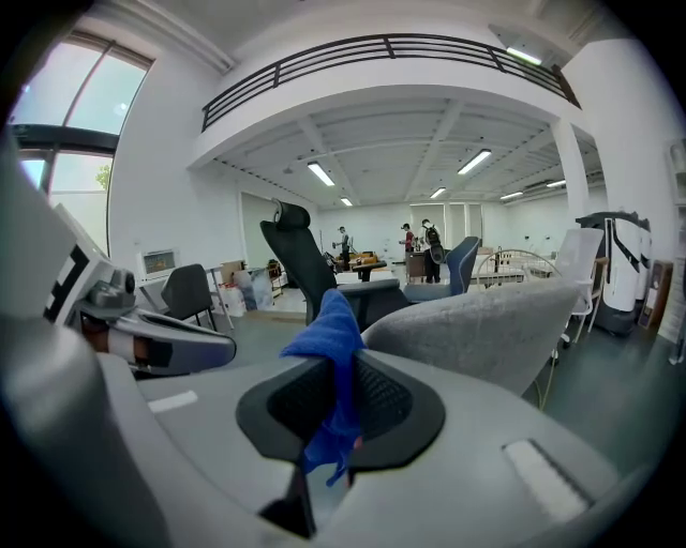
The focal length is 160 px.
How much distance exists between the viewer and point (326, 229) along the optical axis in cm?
535.9

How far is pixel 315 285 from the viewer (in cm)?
82.1

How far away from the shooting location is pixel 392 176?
3873 millimetres

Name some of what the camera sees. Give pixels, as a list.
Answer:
- blue cloth [344, 377]

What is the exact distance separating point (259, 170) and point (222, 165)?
32.28 inches

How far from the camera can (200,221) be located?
2086 millimetres

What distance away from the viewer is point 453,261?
1.056 m

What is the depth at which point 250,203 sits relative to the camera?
3.286 m

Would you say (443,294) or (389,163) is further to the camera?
(389,163)

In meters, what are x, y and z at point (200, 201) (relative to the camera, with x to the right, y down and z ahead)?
(-2.404, -1.168, 2.033)

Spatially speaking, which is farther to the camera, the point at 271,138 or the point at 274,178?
the point at 274,178

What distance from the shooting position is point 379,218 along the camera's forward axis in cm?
509.2

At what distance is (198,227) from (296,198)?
3.327 m

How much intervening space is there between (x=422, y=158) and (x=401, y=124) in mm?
1316

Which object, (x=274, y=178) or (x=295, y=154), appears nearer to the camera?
(x=295, y=154)

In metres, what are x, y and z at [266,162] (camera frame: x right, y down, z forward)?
(-1.552, -2.153, 2.629)

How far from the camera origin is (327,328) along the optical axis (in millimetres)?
103

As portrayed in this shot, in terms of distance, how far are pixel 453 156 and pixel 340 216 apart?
3.723 m
